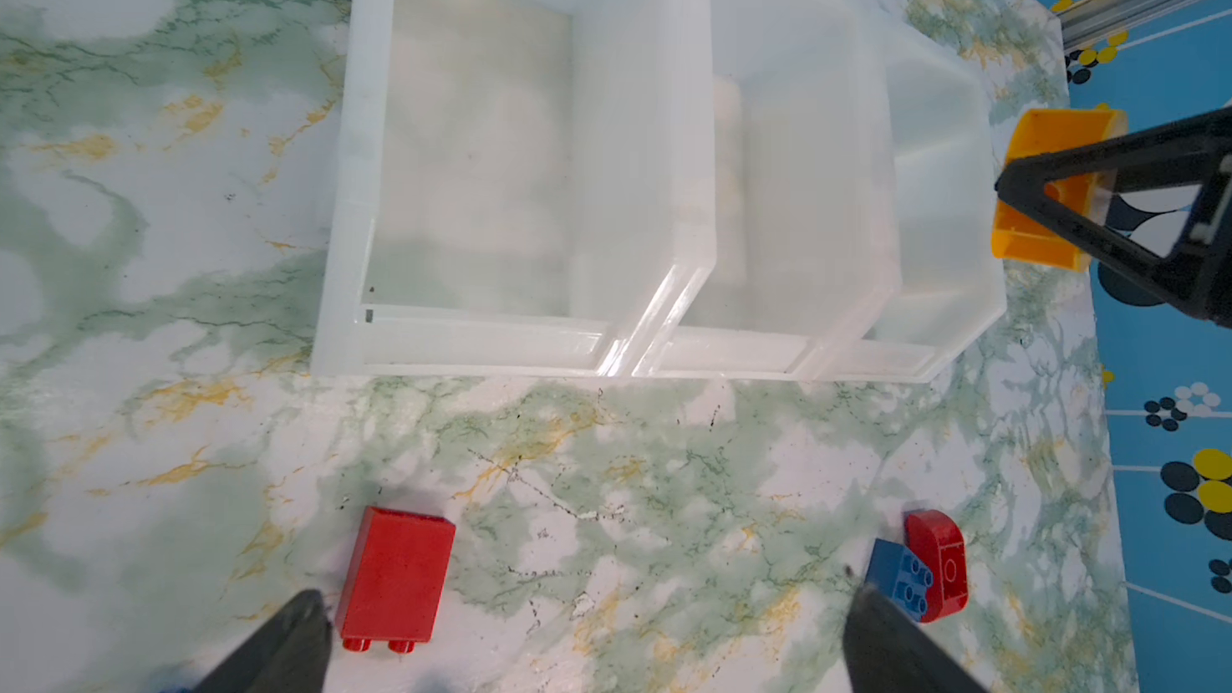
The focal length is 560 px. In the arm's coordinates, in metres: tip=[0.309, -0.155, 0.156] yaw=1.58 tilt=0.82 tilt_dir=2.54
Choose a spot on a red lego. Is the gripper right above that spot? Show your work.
Red lego: pixel (401, 549)
Where the gripper would land: (384, 503)
Error right in the image ≈ 0.006 m
Error up in the image ≈ -0.014 m
Image right, in the arm's axes = (cos(yaw), sin(yaw)) = (cos(1.58), sin(1.58)) = (-0.009, 1.000)
Image up, in the arm's axes = (-sin(yaw), cos(yaw)) = (-1.000, -0.009)
Move = error right · image right + error up · image up = 0.006 · (-0.009, 1.000) + (-0.014) · (-1.000, -0.009) = (0.014, 0.006) m
Goal = tip + move = (0.309, -0.155) + (0.014, 0.006) = (0.323, -0.149) m
Length of the move = √(0.014² + 0.006²) = 0.015 m
Lined up (within 0.02 m)? 0.015 < 0.02, so yes
